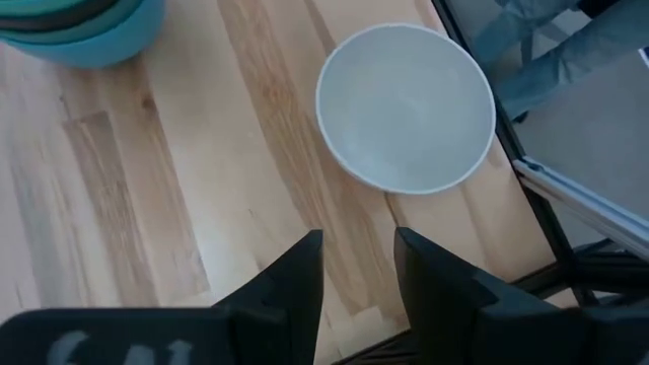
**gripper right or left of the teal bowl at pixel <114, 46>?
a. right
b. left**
a. right

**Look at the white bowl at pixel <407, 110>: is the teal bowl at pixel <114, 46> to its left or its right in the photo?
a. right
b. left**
b. left

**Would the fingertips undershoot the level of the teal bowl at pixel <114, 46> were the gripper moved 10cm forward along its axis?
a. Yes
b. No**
a. Yes

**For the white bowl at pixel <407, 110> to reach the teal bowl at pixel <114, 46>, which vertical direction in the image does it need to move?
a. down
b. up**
b. up

